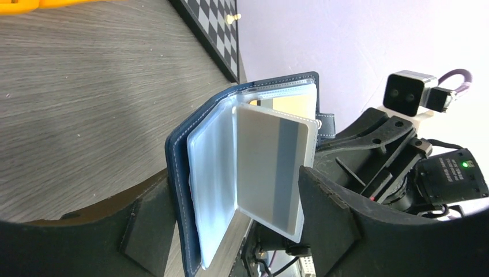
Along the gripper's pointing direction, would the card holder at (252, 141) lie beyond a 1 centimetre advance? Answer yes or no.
yes

